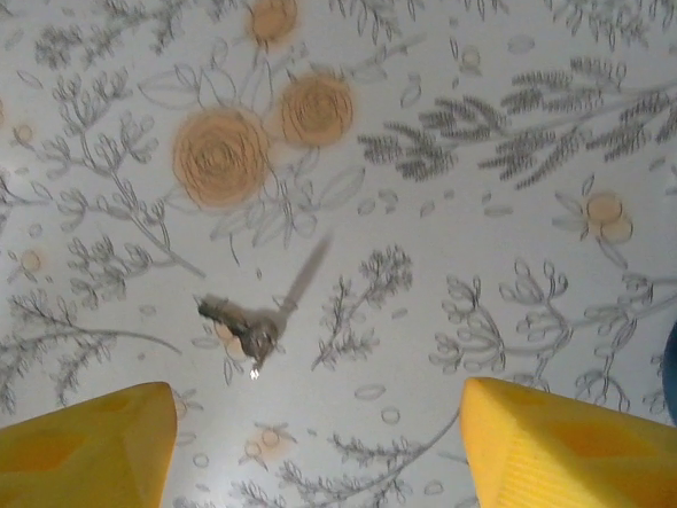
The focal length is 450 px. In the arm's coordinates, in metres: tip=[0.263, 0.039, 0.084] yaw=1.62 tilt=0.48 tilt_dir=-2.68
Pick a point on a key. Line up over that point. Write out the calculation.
Key: pixel (261, 320)
Where the gripper would land: (357, 328)
Offset right in the picture ≈ -0.037 m
Offset up in the picture ≈ 0.002 m
Picture right, in the arm's axes = (cos(yaw), sin(yaw)) = (cos(1.62), sin(1.62)) = (-0.049, 0.999)
Picture up, in the arm's axes = (-sin(yaw), cos(yaw)) = (-0.999, -0.049)
Move = offset right × picture right + offset up × picture up = -0.037 × (-0.049, 0.999) + 0.002 × (-0.999, -0.049) = (0.000, -0.037) m
New position = tip + move = (0.263, 0.039) + (0.000, -0.037) = (0.263, 0.002) m
Length of the move = √(0.000² + (-0.037)²) = 0.037 m
Already lined up (within 0.02 m)? 0.037 ≥ 0.02, so no
